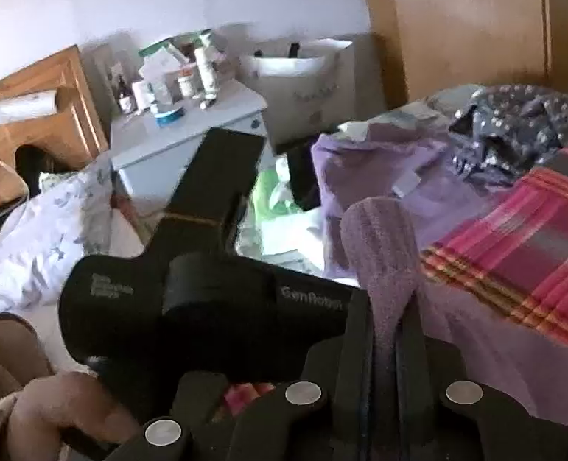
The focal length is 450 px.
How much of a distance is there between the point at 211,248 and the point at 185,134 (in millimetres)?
933

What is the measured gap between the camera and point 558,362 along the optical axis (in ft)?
0.604

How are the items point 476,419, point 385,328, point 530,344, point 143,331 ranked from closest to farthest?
point 476,419 < point 385,328 < point 143,331 < point 530,344

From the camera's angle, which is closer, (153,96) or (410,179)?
(410,179)

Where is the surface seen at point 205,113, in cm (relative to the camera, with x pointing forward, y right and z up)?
(111.8, -20.7, 28.7)

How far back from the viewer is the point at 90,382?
6.19 inches

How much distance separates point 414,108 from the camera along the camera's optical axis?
0.806m

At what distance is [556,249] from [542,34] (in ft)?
3.010

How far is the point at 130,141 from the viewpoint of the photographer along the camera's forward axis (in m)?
1.111

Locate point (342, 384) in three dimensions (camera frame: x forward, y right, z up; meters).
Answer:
(0.083, 0.010, -0.030)

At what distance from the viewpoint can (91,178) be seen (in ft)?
3.532

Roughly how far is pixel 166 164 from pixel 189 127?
108mm

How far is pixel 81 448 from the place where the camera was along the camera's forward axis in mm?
149

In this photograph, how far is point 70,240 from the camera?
0.943 metres

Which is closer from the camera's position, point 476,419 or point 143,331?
point 476,419

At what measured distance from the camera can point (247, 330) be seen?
0.515 ft

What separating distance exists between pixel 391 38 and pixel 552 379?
153.7cm

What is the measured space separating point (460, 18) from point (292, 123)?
615 millimetres

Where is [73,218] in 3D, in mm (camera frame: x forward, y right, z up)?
(979, -494, 17)

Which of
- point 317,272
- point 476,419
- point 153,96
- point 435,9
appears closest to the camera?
point 476,419

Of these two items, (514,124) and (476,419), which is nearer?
(476,419)

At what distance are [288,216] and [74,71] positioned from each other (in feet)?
3.345

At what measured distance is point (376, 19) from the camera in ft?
5.021
